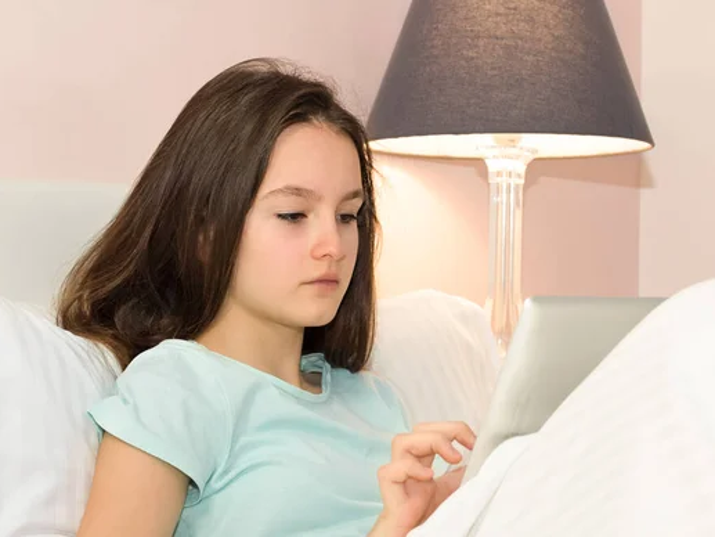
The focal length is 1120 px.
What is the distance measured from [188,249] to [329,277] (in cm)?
16

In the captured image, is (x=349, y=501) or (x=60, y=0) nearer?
(x=349, y=501)

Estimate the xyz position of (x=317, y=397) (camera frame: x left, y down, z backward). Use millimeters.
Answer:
(45, 146, -1259)

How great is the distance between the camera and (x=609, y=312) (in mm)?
761

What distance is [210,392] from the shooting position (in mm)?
1127

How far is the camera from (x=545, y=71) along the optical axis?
67.1 inches

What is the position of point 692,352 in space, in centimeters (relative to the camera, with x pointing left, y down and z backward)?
(-20, 5, -67)

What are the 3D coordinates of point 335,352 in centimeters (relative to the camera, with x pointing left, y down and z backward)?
(3, 10, -139)

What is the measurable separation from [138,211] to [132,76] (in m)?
0.48

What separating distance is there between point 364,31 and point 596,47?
483 millimetres

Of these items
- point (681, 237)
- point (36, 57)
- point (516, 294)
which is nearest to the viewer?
point (36, 57)

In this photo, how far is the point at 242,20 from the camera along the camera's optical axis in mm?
1838

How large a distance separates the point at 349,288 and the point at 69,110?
1.66 feet

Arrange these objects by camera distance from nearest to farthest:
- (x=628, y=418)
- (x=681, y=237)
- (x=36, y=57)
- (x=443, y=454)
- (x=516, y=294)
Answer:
(x=628, y=418), (x=443, y=454), (x=36, y=57), (x=516, y=294), (x=681, y=237)

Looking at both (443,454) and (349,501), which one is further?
(349,501)

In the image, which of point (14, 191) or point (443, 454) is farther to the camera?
point (14, 191)

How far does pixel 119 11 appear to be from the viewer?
1651mm

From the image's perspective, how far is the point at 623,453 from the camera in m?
0.65

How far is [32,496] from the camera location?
1.01 metres

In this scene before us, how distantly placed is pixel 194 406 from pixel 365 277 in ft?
1.23

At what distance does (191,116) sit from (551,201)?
143cm

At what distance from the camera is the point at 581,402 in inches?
26.8

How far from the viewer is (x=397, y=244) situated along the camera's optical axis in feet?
6.94
